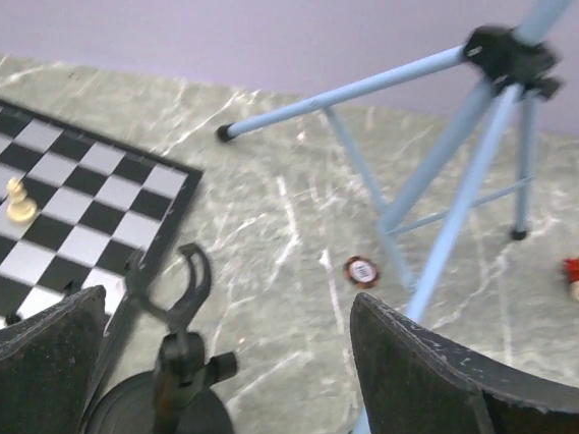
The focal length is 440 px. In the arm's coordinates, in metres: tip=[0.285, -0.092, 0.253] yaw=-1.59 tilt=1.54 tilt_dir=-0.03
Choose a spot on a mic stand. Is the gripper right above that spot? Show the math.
Mic stand: pixel (166, 408)
Spot straight below the gripper: (199, 372)
Gap right in the image ≈ -0.011 m
Gap up in the image ≈ -0.002 m
Image right, in the arm's axes = (cos(yaw), sin(yaw)) = (cos(-1.59), sin(-1.59)) = (-0.019, -1.000)
Image up, in the arm's axes = (-sin(yaw), cos(yaw)) = (1.000, -0.019)
Move = gap right × image right + gap up × image up = -0.011 × (-0.019, -1.000) + (-0.002) × (1.000, -0.019) = (-0.002, 0.011) m
New position = tip + move = (0.285, -0.092) + (-0.002, 0.011) = (0.283, -0.081) m
Length of the move = √((-0.002)² + 0.011²) = 0.011 m
Lined up (within 0.02 m)? 0.011 < 0.02, so yes
